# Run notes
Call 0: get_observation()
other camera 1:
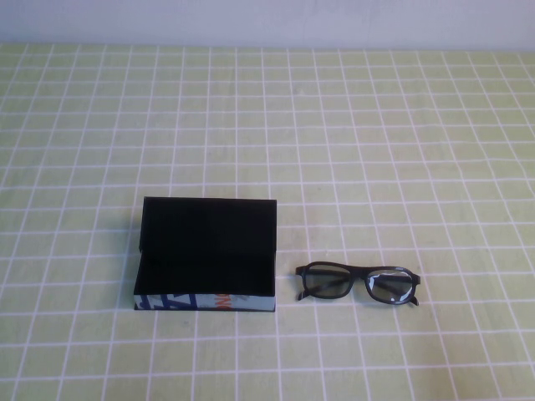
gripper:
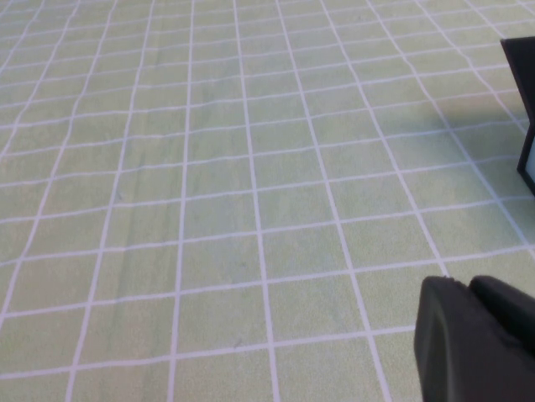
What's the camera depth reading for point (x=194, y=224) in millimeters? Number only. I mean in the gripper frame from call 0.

330

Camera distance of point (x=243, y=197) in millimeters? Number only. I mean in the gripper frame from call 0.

345

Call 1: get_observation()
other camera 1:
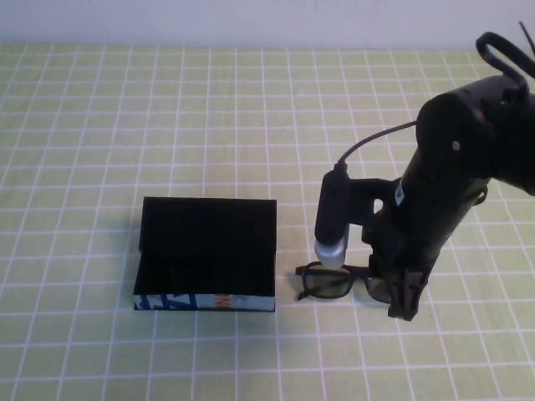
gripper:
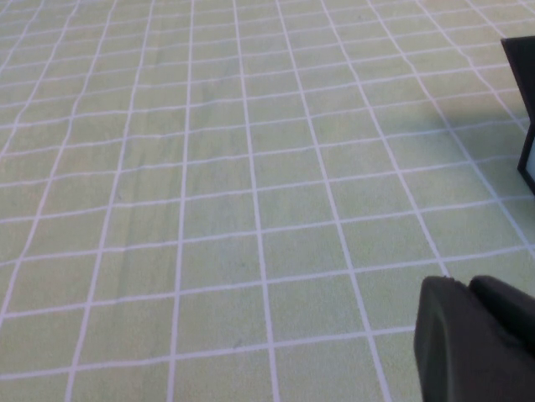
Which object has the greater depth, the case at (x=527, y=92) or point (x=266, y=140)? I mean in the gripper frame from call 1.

point (x=266, y=140)

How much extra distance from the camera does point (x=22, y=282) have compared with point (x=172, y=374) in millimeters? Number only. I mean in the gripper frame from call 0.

56

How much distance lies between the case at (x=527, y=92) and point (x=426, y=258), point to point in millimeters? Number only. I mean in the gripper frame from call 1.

108

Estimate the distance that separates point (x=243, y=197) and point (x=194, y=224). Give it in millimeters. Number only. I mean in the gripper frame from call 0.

39

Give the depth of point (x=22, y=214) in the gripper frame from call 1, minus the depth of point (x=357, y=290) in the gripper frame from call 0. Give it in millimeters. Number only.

77

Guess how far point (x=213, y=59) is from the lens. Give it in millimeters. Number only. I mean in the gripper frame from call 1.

501

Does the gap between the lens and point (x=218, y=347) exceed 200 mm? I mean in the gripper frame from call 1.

yep

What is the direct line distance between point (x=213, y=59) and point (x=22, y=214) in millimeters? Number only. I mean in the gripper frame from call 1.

239

